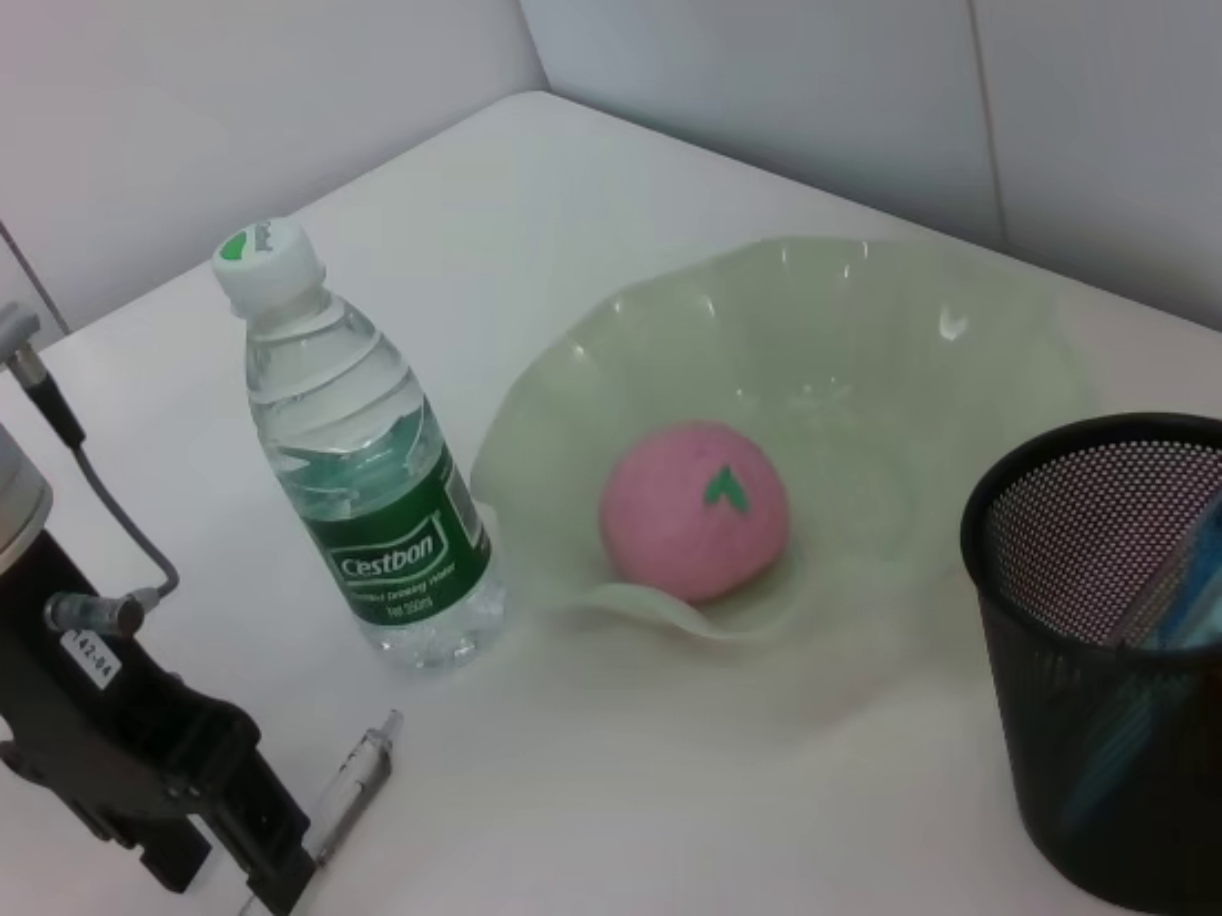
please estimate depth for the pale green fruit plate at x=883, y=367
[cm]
about 53.6 cm
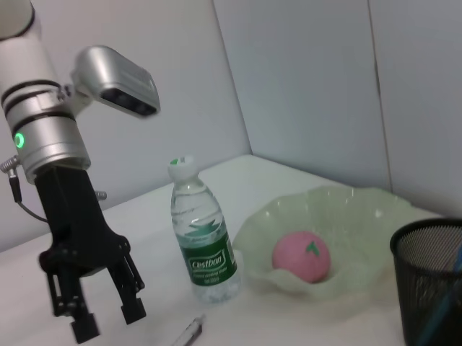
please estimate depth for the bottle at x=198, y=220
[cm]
about 48.4 cm
